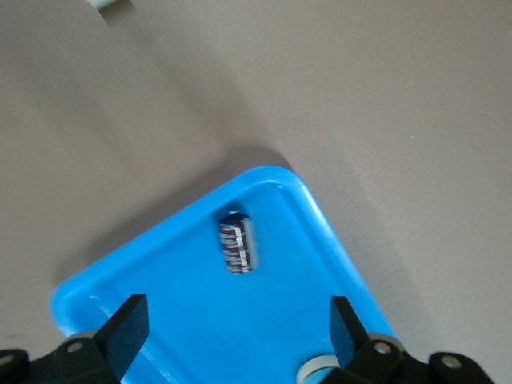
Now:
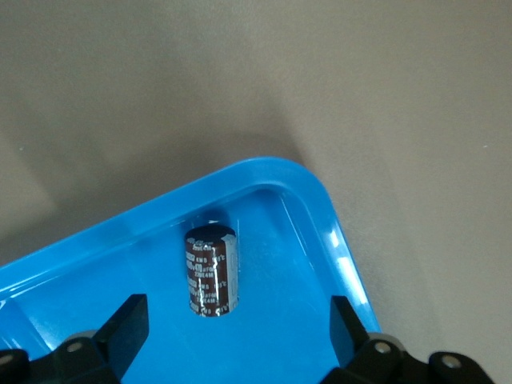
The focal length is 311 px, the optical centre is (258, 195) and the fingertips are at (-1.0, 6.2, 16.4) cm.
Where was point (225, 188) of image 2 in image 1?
[239, 189]
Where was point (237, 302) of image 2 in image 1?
[257, 262]
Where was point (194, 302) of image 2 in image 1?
[228, 265]
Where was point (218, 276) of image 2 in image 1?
[242, 246]
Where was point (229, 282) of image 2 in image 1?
[250, 250]
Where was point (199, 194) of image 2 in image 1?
[224, 195]
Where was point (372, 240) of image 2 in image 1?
[345, 211]
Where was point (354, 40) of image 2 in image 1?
[310, 80]
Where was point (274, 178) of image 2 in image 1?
[269, 178]
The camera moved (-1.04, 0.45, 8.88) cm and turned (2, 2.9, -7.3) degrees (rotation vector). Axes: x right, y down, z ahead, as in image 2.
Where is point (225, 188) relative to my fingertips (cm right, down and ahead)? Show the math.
In image 1: (239, 189)
Lens distortion: small
Corrected for the turn = (239, 189) rotated by (-2, -2.9, 7.3) degrees = (223, 196)
Parallax in y = 196 - 188 = 8 px, too small to triangulate
Estimated depth ≈ 15.4 cm
Right of the camera = (x - centre x) · depth / focal length = (225 - 258) · 15.4 / 311 = -1.6 cm
Down from the camera = (y - centre y) · depth / focal length = (188 - 195) · 15.4 / 311 = -0.3 cm
From the fingertips = (right, down, depth) - fingertips = (-1.6, -0.3, 15.4) - (-1.0, 6.2, 16.4) = (-0.6, -6.5, -1.0) cm
If I closed now, would that point be between the fingertips? no
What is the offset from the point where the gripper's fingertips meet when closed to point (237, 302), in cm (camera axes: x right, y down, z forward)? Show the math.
In image 1: (257, 262)
Lens distortion: small
Corrected for the turn = (257, 262) rotated by (-2, -2.9, 7.3) degrees = (232, 272)
Parallax in y = 272 - 302 = -30 px
Pixels from centre = 272 - 195 = 77 px
Depth = (focal length · move down - pixels from centre · move ahead) / parallax = (311 · 0.45 - 77 · 8.88) / (-30) = (139.95 - 683.76) / (-30) = -543.81 / (-30) = 18.1 cm
Right of the camera = (x - centre x) · depth / focal length = (237 - 258) · 18.1 / 311 = -1.2 cm
Down from the camera = (y - centre y) · depth / focal length = (302 - 195) · 18.1 / 311 = 6.2 cm
From the fingertips = (right, down, depth) - fingertips = (-1.2, 6.2, 18.1) - (-1.0, 6.2, 16.4) = (-0.2, 0.0, 1.7) cm
If I closed now, would that point be between the fingertips? no
